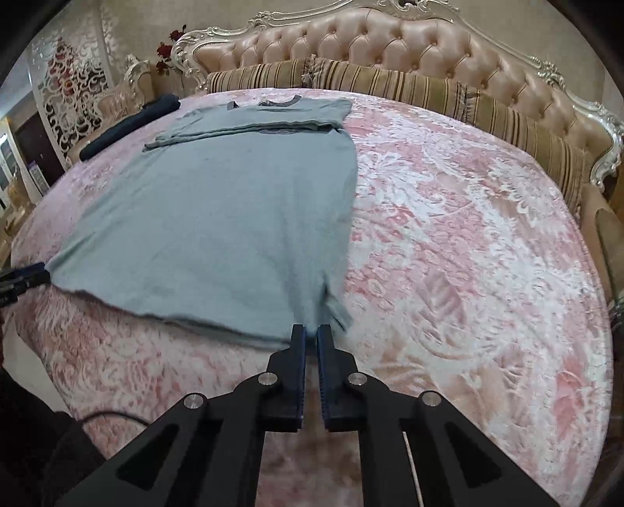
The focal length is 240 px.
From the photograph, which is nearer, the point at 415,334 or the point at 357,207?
the point at 415,334

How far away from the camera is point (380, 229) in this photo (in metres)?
0.18

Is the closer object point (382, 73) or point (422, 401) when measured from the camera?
point (422, 401)

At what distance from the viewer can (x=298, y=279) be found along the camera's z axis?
0.15m

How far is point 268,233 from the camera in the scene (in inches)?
7.03

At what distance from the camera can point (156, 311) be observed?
0.14 meters

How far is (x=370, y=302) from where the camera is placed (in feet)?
0.48

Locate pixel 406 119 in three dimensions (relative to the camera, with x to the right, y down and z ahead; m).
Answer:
(0.178, -0.274, 0.349)

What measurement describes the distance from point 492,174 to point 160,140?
21.23 inches

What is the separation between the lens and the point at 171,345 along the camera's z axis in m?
0.13

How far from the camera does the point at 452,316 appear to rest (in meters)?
0.14

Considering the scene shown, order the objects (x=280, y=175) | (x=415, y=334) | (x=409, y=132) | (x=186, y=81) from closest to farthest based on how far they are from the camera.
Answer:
(x=415, y=334)
(x=280, y=175)
(x=409, y=132)
(x=186, y=81)

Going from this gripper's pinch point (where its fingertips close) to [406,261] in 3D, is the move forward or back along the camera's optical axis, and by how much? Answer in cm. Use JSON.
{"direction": "forward", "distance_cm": 3.4}

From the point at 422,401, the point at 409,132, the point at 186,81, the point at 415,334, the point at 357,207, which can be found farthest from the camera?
the point at 186,81

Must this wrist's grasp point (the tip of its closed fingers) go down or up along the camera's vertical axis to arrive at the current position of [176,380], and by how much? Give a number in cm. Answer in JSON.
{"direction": "down", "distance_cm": 3.1}

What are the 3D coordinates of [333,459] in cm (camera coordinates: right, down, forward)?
(1.3, 9.6, 9.3)

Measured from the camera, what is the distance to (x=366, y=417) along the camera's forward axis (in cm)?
6.1

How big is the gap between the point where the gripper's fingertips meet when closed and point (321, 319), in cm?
1.4

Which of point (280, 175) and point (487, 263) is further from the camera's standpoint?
point (280, 175)

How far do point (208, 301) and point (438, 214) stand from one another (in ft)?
0.67

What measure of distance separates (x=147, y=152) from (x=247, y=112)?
19.4 centimetres

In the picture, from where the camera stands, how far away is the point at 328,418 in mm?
65

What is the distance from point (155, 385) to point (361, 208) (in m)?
0.21

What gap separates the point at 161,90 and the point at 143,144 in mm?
1620

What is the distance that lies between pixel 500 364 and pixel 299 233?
17.2cm

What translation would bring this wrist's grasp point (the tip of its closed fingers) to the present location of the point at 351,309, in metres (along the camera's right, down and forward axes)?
(0.025, -0.012, 0.015)

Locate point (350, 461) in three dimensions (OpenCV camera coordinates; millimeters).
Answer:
(21, 97, 92)
